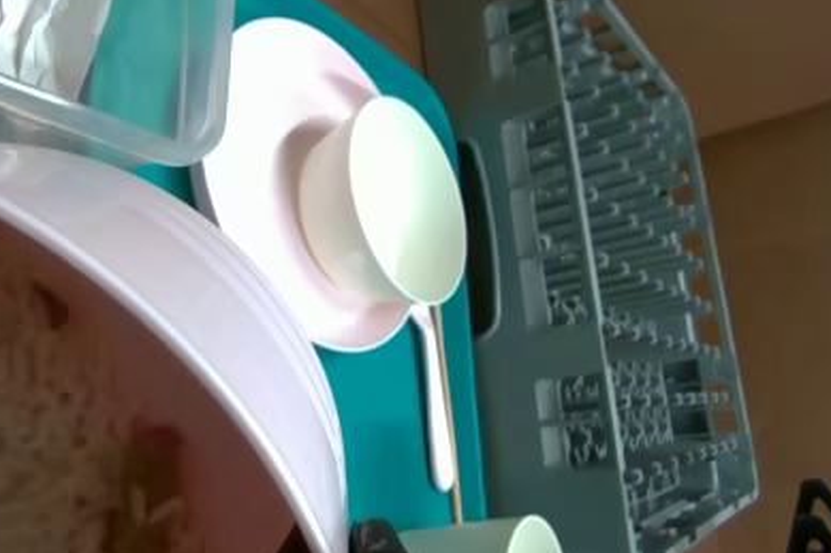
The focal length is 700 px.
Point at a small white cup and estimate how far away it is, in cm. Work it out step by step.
Location: (381, 212)
Edges: (382, 97), (382, 299)
Apparent size = 299 - 97 = 202 px
Real size: about 11.1 cm
Distance = focal length * real size / apparent size = 700 * 11.1 / 202 = 38.5 cm
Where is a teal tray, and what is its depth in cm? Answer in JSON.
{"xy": [377, 385], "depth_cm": 41.7}
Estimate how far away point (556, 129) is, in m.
0.490
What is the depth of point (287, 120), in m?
0.386
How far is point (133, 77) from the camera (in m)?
0.261
